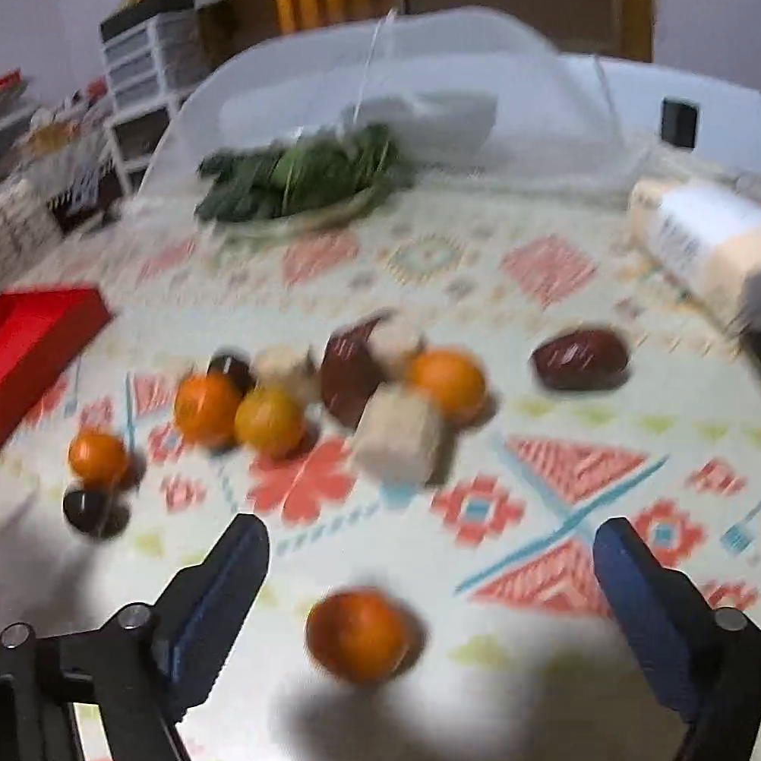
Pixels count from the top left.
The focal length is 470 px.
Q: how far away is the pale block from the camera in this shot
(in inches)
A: approximately 7.1 inches
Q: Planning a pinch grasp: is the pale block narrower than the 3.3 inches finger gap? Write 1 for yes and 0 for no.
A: 1
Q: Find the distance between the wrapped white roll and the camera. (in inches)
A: approximately 9.1 inches
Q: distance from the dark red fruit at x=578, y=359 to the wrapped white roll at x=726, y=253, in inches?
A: approximately 5.1 inches
